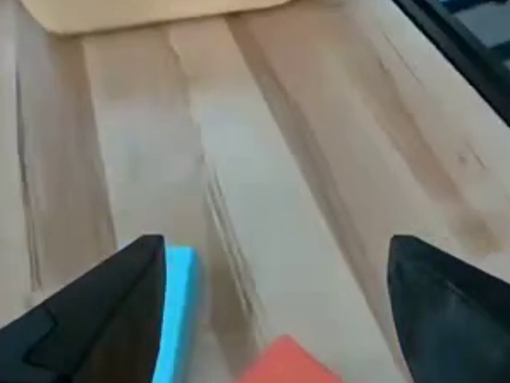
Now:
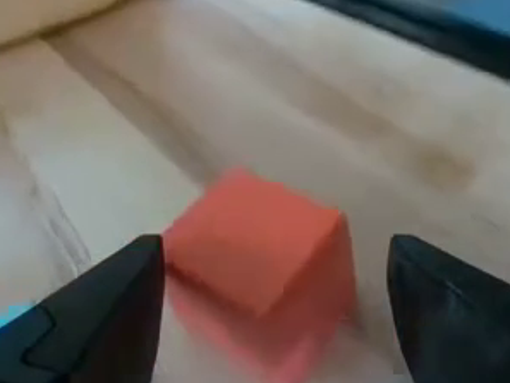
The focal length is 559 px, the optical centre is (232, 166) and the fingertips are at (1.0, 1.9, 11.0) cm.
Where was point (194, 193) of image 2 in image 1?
[308, 200]
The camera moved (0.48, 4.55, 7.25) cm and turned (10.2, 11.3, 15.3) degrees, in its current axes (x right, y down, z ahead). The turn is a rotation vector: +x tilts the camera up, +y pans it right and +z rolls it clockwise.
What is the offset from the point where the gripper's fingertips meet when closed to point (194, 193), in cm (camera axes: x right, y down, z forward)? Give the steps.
In image 1: (308, 200)
Lens distortion: small
Without the rotation = (308, 200) rotated by (-10.2, -11.3, -15.3) degrees = (219, 293)
Disparity in y = 293 − 193 = 100 px
Pixels from centre = 293 − 166 = 127 px
Depth = (focal length × move down − pixels from centre × move ahead) / disparity = (559 × 4.55 − 127 × 7.25) / 100 = (2543.45 − 920.75) / 100 = 1622.7 / 100 = 16.2 cm
Right of the camera = (x − centre x) × depth / focal length = (194 − 232) × 16.2 / 559 = -1.1 cm
Down from the camera = (y − centre y) × depth / focal length = (193 − 166) × 16.2 / 559 = 0.8 cm
From the fingertips = (right, down, depth) − fingertips = (-1.1, 0.8, 16.2) − (1.0, 1.9, 11.0) = (-2.1, -1.1, 5.2) cm
Between the fingers? no
